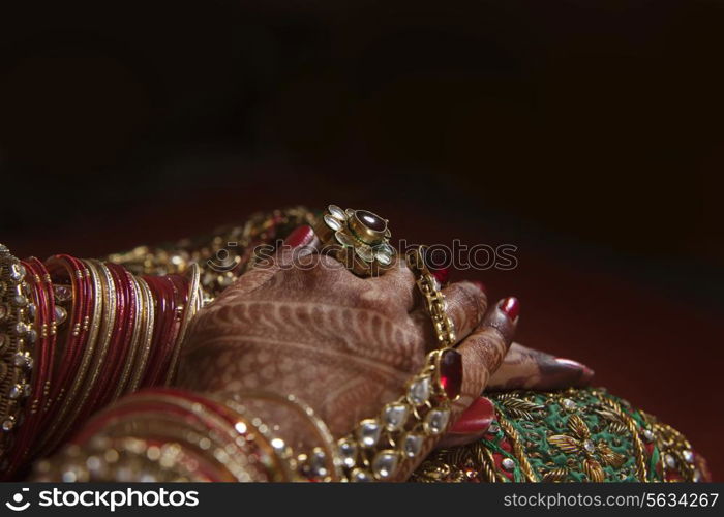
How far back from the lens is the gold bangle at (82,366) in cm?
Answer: Approx. 41.1 centimeters.
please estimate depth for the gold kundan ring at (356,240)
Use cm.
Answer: Approx. 42.2 centimeters.
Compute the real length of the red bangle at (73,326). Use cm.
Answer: Approx. 6.2 centimeters.
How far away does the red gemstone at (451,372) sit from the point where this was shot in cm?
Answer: Approx. 38.5 centimeters.
